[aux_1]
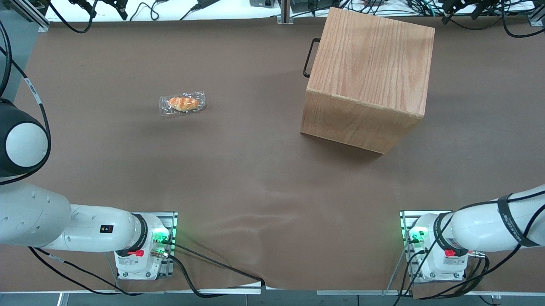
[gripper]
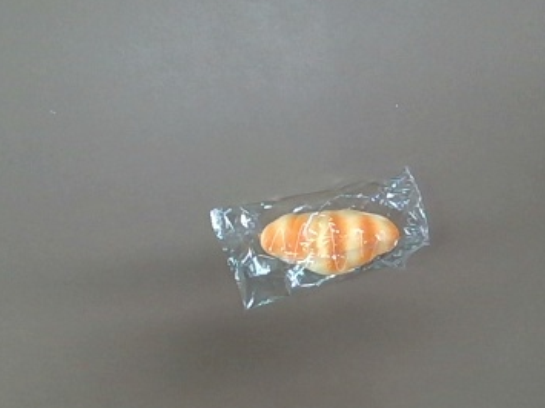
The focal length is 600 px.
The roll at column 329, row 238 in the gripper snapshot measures 6.3 cm across.
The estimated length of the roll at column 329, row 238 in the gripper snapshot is 13.2 cm.
